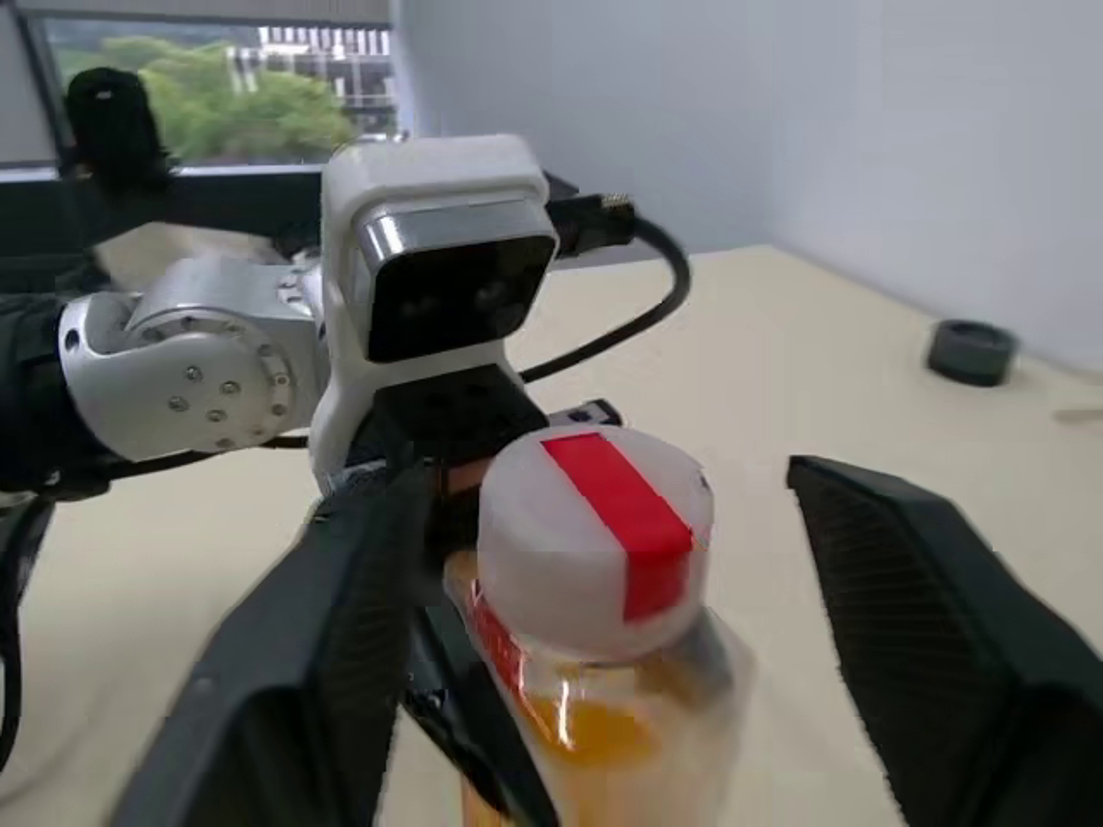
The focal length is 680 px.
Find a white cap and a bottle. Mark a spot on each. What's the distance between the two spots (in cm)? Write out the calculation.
White cap: at (595, 512), depth: about 9.9 cm
Bottle: at (623, 679), depth: about 10.3 cm
Difference in the image plane: about 2.6 cm
Depth difference = 10.3 - 9.9 = 0.4 cm
Total distance = sqrt(difference in the image plane^2 + depth difference^2) = sqrt(2.6^2 + 0.4^2) = 2.6 cm
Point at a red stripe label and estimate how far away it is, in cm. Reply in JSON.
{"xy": [648, 529], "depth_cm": 9.6}
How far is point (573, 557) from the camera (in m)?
0.094
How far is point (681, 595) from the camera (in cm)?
9.9
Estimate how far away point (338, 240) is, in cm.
14.2
